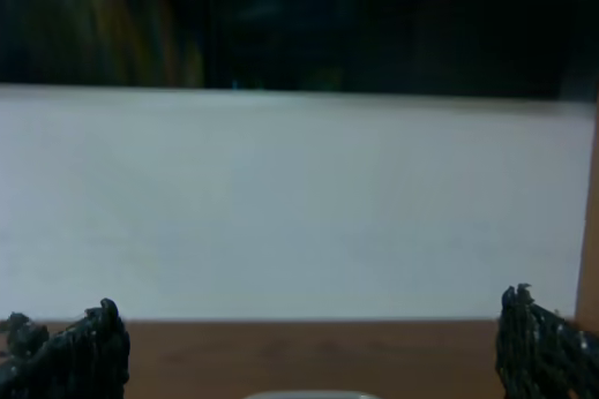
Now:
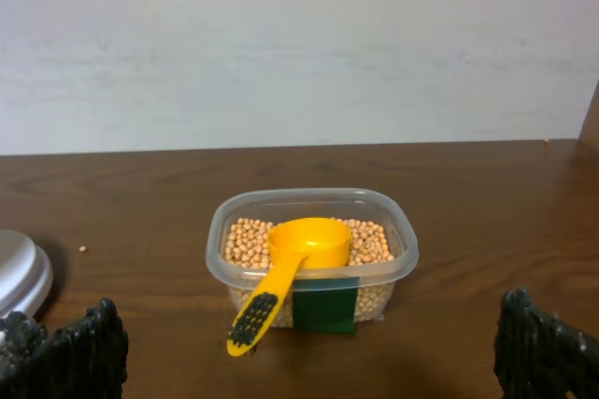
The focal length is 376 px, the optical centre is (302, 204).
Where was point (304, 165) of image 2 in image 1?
[308, 344]
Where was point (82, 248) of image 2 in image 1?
out of view
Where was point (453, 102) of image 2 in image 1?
[447, 281]
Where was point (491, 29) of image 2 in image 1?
[474, 221]
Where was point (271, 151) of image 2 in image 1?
[277, 326]
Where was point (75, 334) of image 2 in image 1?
on the gripper
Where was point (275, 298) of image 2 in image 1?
out of view
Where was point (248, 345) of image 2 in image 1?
out of view
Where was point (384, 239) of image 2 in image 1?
out of view
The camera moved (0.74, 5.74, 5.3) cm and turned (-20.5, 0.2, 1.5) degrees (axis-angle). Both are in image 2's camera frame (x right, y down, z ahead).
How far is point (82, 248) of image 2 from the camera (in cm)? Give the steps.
Match in image 1: out of view, so can't triangulate
Depth by eye ≈ 38.7 cm
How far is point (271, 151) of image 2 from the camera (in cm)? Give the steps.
Match in image 1: (277, 326)
Lens distortion: small
With the camera's turn undone = (277, 326) rotated by (20.5, -0.2, -1.5) degrees = (278, 188)
Shift in y = 188 - 151 = 37 px
Pixels from centre = 188 - 204 = -16 px
Depth = (focal length * move down - pixels from centre * move ahead) / shift = (376 * 5.74 - (-16) * 5.3) / 37 = (2158.24 - (-84.8)) / 37 = 2243.04 / 37 = 60.6 cm
